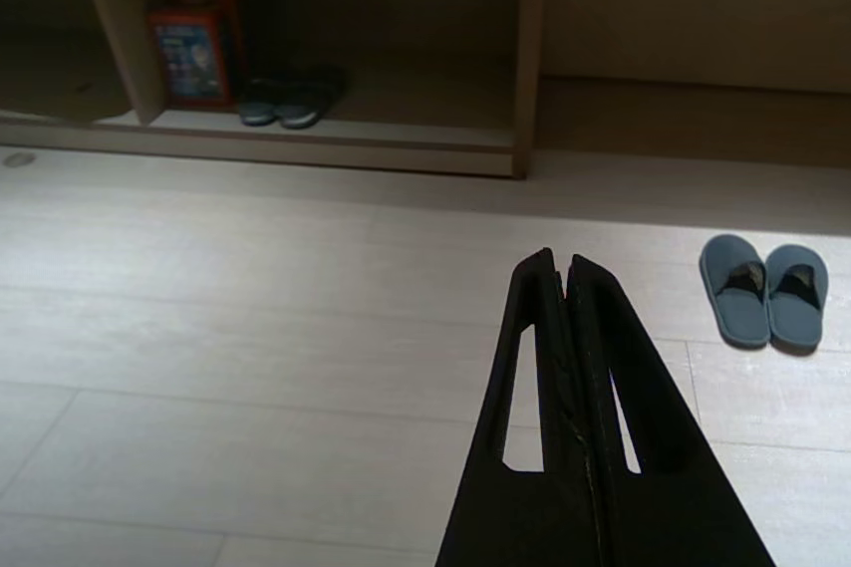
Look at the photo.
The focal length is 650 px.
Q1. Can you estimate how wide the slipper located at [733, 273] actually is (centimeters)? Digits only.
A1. 9.7

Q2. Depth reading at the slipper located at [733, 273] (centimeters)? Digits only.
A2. 111.3

